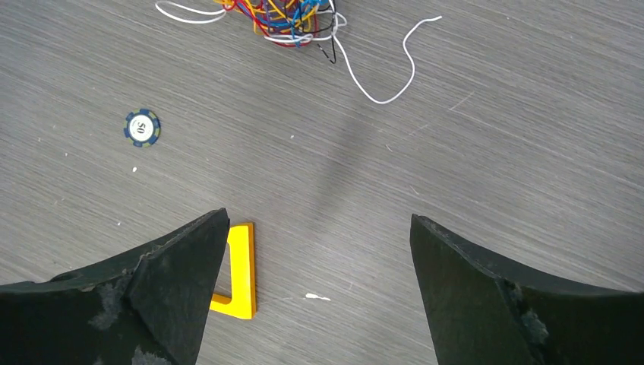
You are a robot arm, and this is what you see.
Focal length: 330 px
Would a robot be mistaken if it reported that the yellow triangle appears right of the blue-rimmed chip at (141, 128) in the camera image?
no
Would nudging the yellow triangle a little to the right in the camera's view make the gap between the yellow triangle and the gripper larger or smaller?
smaller
In the unaltered camera image, is the blue-rimmed chip at (141, 128) to the right or left of the gripper?
left
